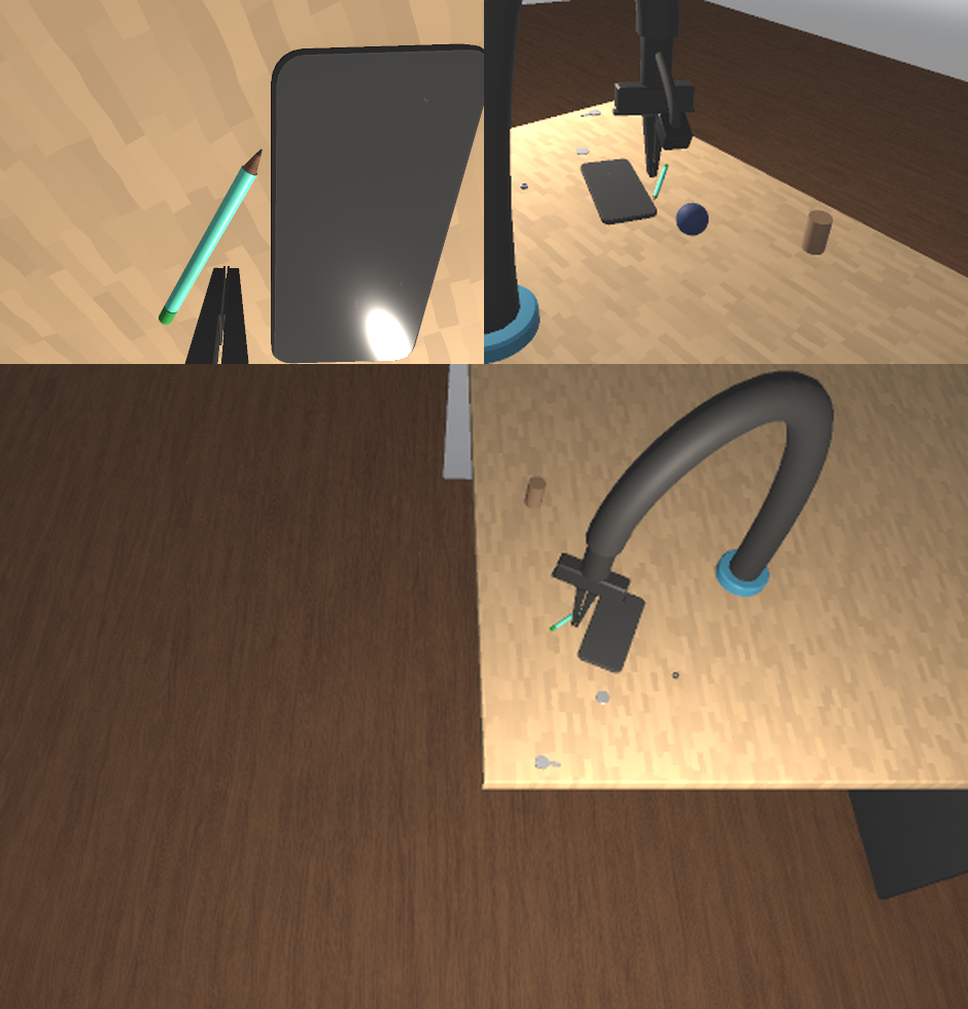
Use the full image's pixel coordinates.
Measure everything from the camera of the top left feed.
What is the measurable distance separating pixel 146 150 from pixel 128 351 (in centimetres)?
12.1

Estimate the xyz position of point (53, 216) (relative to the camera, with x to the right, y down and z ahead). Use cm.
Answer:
(-8.2, 1.5, 14.6)

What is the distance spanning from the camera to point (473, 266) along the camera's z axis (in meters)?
0.155

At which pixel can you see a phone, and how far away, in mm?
[364, 192], 129 mm

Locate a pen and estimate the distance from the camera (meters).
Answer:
(211, 237), 0.141 meters

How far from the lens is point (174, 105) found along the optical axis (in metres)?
0.124

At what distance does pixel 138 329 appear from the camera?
6.91 inches

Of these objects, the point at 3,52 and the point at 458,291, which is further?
the point at 458,291

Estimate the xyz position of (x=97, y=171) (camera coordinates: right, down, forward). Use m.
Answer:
(-0.059, -0.004, 0.136)

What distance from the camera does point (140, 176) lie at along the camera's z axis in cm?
13.7

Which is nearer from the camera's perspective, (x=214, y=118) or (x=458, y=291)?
(x=214, y=118)

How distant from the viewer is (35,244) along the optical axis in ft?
0.499

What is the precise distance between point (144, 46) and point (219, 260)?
0.314ft

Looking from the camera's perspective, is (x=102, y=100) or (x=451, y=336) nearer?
(x=102, y=100)

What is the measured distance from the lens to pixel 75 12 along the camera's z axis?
0.366 ft

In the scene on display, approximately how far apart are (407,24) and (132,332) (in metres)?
0.189

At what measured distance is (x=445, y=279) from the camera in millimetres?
159

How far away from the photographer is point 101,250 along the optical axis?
153 millimetres

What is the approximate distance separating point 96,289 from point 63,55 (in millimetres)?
108
